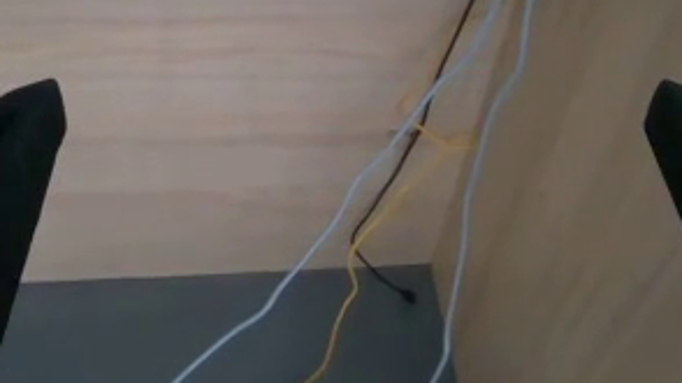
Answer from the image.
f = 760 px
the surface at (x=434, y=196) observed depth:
43.9in
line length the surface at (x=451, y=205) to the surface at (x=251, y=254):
12.4in
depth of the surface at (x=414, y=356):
45.8in
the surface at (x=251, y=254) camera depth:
46.6in
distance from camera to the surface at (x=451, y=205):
44.6in
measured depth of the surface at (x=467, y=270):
42.4in
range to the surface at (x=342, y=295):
47.3in
